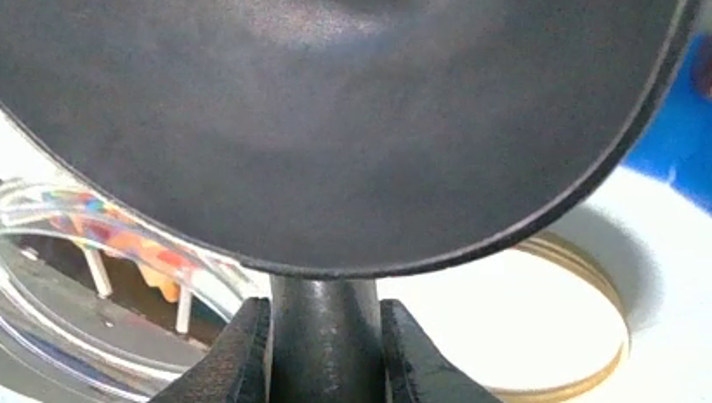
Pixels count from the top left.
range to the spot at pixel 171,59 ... 10.2 cm
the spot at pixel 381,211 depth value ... 9.0 cm
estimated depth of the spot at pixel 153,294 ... 27.7 cm
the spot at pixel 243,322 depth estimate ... 12.5 cm
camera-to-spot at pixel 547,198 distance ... 7.3 cm
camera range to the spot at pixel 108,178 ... 9.3 cm
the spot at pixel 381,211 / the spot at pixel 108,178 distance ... 3.5 cm
